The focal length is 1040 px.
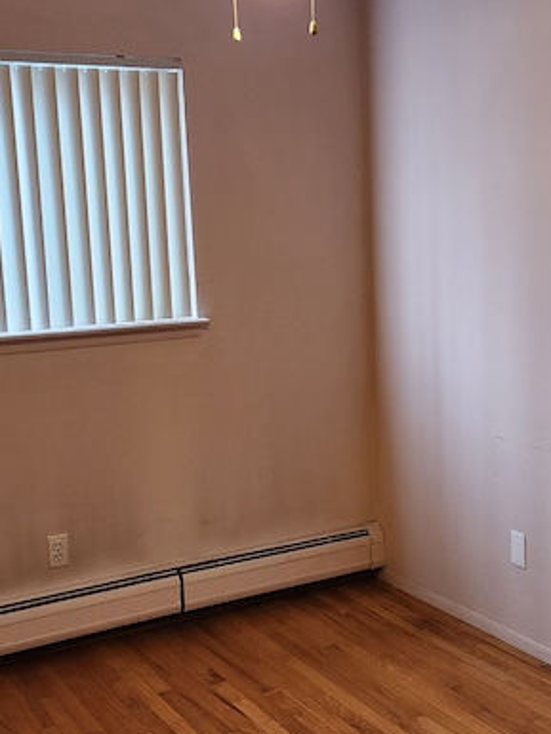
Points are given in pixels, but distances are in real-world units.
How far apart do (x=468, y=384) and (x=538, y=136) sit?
3.04ft

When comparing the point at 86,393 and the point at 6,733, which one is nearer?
the point at 6,733

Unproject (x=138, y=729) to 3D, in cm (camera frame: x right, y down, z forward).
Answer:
(-42, 111, 317)

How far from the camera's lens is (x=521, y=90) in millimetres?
3389

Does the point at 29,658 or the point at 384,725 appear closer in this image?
the point at 384,725

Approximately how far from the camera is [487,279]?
11.9 ft

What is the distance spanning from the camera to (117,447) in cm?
384

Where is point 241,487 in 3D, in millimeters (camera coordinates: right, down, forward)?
(-134, 477, 4095)

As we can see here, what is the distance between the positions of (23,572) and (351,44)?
237 centimetres

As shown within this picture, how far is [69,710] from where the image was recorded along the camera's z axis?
332cm

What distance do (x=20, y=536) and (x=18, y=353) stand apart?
0.65 meters

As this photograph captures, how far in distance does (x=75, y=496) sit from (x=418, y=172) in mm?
1747

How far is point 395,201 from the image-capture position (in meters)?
4.04

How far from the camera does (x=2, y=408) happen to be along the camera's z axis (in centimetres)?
363

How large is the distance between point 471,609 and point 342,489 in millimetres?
761

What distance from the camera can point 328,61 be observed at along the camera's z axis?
4.07 metres

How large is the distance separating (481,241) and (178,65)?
1.27 meters

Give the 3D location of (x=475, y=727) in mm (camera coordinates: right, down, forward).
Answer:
(602, 1084, 3070)

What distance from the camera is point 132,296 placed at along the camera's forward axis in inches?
152

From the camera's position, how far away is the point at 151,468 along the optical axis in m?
3.91

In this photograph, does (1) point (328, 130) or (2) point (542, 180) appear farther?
(1) point (328, 130)
